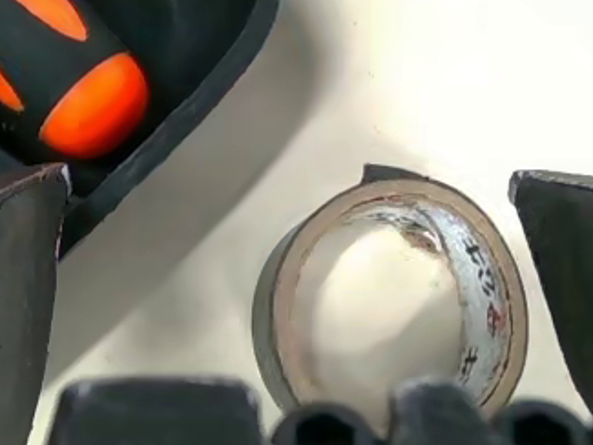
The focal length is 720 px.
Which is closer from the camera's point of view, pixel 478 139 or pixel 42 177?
pixel 42 177

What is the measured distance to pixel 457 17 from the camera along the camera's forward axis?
159 millimetres

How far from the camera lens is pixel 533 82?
160mm

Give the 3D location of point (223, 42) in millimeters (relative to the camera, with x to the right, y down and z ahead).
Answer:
(-14, -34, 135)

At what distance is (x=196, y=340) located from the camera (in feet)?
0.435

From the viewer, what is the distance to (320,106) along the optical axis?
5.77 inches

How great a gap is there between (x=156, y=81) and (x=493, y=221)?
2.77 inches

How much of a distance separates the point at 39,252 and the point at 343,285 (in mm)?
64

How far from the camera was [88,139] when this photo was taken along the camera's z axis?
123 mm

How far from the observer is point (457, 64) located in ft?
0.512

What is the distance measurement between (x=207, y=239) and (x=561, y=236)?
65mm

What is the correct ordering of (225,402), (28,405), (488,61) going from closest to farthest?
1. (225,402)
2. (28,405)
3. (488,61)

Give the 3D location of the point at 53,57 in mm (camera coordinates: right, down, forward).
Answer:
(-42, -29, 121)

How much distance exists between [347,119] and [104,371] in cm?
6.7

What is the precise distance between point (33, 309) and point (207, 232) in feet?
0.177

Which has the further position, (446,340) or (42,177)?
(446,340)

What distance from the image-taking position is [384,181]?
139 mm

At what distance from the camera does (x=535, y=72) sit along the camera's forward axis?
161 millimetres

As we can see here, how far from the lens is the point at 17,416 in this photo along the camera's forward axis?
7.6cm

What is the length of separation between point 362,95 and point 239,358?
0.058m

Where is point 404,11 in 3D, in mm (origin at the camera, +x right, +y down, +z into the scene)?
(23, -46, 156)

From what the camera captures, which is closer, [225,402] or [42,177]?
[225,402]

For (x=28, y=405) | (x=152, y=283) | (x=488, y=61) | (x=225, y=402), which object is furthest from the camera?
(x=488, y=61)
